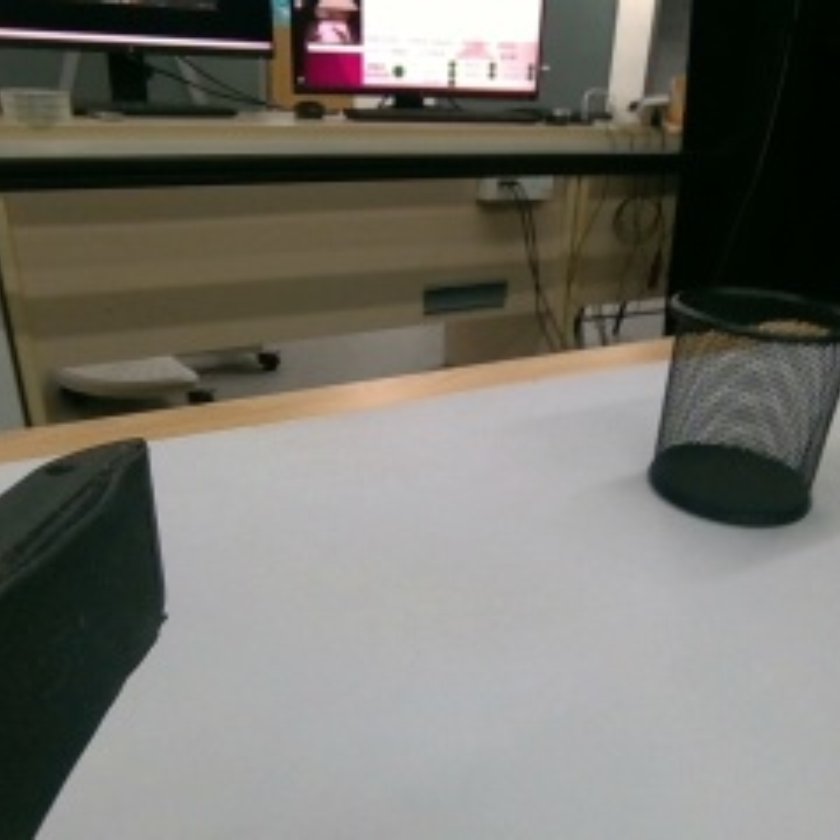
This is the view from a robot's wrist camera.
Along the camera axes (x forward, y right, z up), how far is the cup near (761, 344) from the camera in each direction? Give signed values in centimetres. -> (33.6, 14.5, 3.3)
